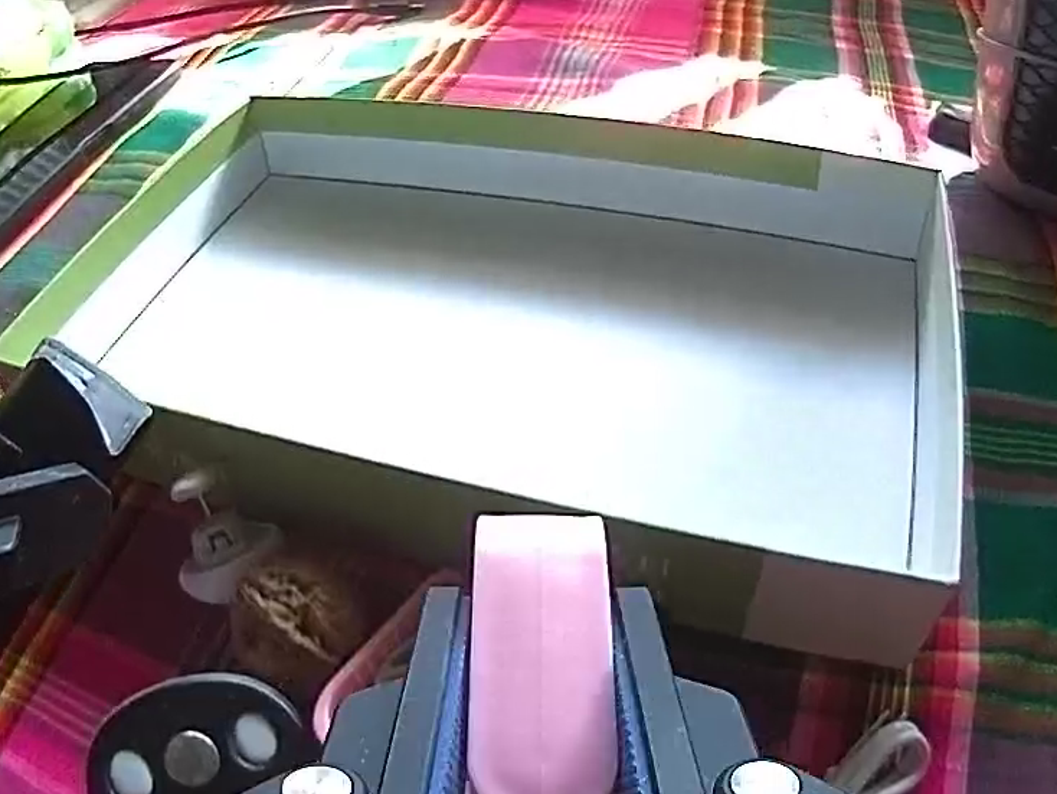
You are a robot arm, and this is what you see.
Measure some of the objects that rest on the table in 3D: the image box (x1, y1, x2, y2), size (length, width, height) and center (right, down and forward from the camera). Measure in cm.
brown round object: [230, 550, 369, 709], [2.6, 2.5, 2.4], [-4.7, 5.0, 17.6] cm

